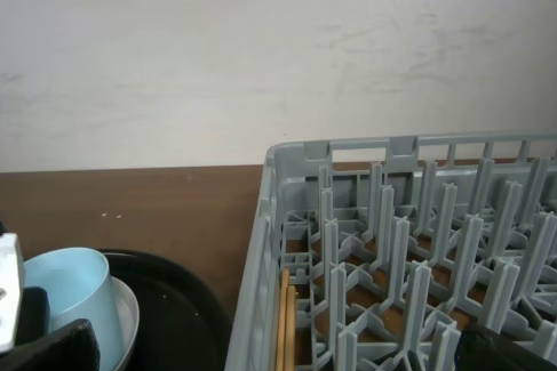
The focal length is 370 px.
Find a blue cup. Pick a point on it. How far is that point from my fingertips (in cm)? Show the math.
Where the fingertips would meet: pixel (270, 340), depth ≈ 9.5 cm
Blue cup: pixel (70, 269), depth ≈ 28.4 cm
Ahead = object depth - fingertip depth = 28.4 - 9.5 = 18.9 cm
Right of the fingertips ≈ -15.4 cm
Down from the fingertips ≈ 1.6 cm
Total distance = √(ahead² + right² + down²) = √(18.9² + (-15.4)² + 1.6²) = 24.4 cm
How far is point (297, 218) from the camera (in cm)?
44.1
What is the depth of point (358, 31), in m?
0.522
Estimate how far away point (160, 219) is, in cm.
50.2
